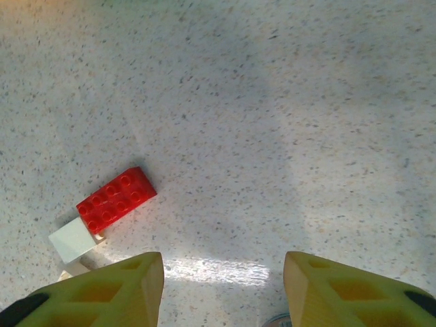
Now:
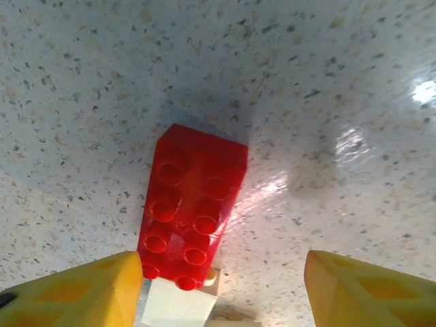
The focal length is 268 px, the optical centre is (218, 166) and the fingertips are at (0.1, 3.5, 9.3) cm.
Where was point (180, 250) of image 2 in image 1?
[103, 210]
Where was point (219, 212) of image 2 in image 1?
[129, 206]
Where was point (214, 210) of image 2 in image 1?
[128, 204]
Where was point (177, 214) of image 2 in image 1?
[114, 196]
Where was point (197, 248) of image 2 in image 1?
[110, 213]
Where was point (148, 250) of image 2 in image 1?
[91, 202]
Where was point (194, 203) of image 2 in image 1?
[123, 196]
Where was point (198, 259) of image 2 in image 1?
[106, 218]
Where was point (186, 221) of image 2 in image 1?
[115, 201]
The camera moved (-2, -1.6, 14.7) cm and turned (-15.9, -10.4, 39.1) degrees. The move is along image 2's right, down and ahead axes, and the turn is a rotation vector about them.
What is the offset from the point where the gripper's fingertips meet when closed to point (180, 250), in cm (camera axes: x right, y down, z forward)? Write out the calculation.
Match in image 1: (103, 210)
Lens distortion: small
Corrected for the turn = (103, 210) rotated by (15.9, 10.4, -39.1) degrees = (182, 182)
Parallax in y = 182 - 250 = -68 px
Pixels from centre = 182 - 166 = 16 px
Depth = (focal length × move down - pixels from centre × move ahead) / parallax = (268 × (-1.6) - 16 × 14.7) / (-68) = (-428.8 - 235.2) / (-68) = -664 / (-68) = 9.8 cm
Right of the camera = (x - centre x) × depth / focal length = (180 - 218) × 9.8 / 268 = -1.4 cm
Down from the camera = (y - centre y) × depth / focal length = (250 - 166) × 9.8 / 268 = 3.1 cm
From the fingertips = (right, down, depth) - fingertips = (-1.4, 3.1, 9.8) - (0.1, 3.5, 9.3) = (-1.5, -0.4, 0.5) cm
Between the fingers? maybe
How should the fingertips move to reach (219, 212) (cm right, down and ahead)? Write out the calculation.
Match in image 1: (129, 206)
Lens distortion: small
Corrected for the turn = (129, 206) rotated by (15.9, 10.4, -39.1) degrees = (197, 165)
Parallax in y = 165 - 212 = -47 px
Pixels from centre = 165 - 166 = -1 px
Depth = (focal length × move down - pixels from centre × move ahead) / parallax = (268 × (-1.6) - (-1) × 14.7) / (-47) = (-428.8 - (-14.7)) / (-47) = -414.1 / (-47) = 8.8 cm
Right of the camera = (x - centre x) × depth / focal length = (219 - 218) × 8.8 / 268 = 0.0 cm
Down from the camera = (y - centre y) × depth / focal length = (212 - 166) × 8.8 / 268 = 1.5 cm
From the fingertips = (right, down, depth) - fingertips = (0.0, 1.5, 8.8) - (0.1, 3.5, 9.3) = (-0.1, -2.0, -0.5) cm
Between the fingers? no
